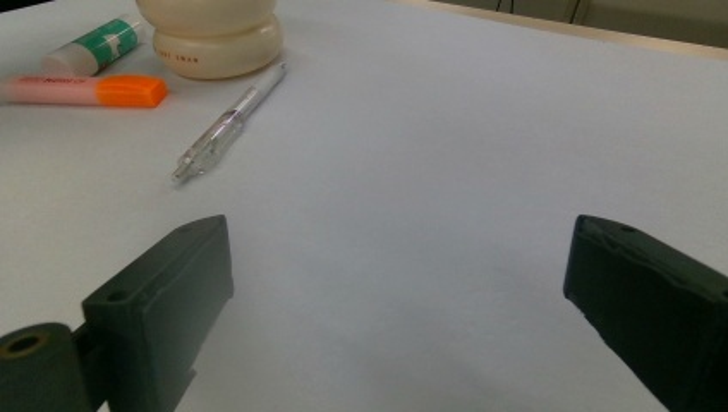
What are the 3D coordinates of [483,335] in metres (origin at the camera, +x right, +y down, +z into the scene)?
(0.043, 0.047, 0.135)

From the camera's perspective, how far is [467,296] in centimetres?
14.7

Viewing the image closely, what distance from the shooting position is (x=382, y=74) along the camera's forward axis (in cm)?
29.1

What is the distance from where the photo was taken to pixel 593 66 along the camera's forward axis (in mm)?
296

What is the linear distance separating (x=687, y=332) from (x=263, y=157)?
0.644 feet

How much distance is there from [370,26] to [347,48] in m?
0.059

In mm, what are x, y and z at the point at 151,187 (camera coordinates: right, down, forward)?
(-113, -9, 198)

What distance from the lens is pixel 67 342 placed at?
0.052 meters

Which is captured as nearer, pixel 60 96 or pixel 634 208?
pixel 634 208

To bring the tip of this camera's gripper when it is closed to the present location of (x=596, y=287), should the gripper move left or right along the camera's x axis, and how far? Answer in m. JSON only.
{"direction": "right", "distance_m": 0.043}

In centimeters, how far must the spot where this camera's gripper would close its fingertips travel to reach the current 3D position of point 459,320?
5.3

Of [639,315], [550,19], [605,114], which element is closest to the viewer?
[639,315]

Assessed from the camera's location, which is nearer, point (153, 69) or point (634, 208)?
point (634, 208)

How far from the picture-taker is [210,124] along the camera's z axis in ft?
0.797

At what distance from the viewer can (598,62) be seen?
301 mm

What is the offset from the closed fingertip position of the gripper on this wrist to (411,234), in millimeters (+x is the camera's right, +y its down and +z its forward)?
(13, 7, 59)

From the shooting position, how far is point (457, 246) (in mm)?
166

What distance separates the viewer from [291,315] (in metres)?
0.142

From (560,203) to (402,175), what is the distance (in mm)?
80

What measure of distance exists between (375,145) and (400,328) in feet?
0.389

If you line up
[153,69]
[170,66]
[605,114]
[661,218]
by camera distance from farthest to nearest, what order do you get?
[153,69], [170,66], [605,114], [661,218]

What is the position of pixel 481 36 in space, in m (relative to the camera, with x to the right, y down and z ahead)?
(0.109, -0.156, 0.344)

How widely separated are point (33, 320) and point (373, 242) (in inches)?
5.36

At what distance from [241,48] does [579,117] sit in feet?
0.792

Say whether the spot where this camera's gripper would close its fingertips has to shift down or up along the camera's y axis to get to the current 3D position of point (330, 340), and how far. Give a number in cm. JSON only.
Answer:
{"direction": "down", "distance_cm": 4.2}

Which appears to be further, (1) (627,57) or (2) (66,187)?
(1) (627,57)

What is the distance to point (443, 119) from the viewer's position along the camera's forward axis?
0.794 feet
